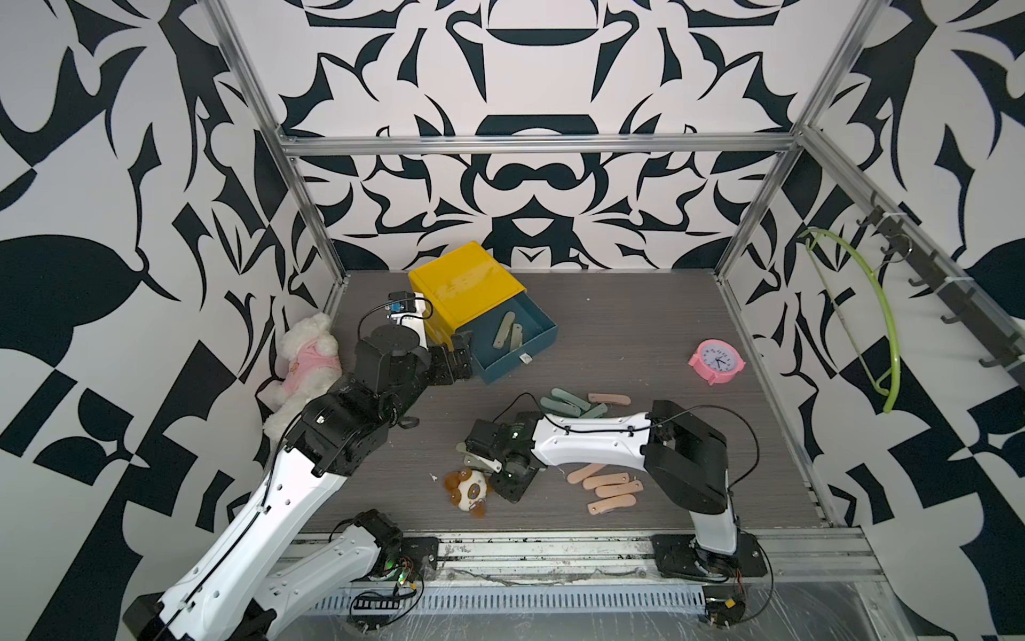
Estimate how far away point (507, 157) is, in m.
0.990
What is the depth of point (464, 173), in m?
1.023
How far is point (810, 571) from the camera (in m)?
0.743
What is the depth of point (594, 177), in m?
1.034
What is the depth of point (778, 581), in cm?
72.5
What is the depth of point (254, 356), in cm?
88.9
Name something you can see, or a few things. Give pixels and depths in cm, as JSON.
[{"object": "green toy bow", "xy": [890, 405], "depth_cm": 68.7}, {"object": "pink alarm clock", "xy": [715, 361], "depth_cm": 100.6}]
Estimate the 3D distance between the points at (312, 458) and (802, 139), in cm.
111.9
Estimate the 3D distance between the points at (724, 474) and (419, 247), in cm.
97.0
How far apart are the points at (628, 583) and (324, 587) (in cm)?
51.5
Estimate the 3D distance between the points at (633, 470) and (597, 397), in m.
0.449
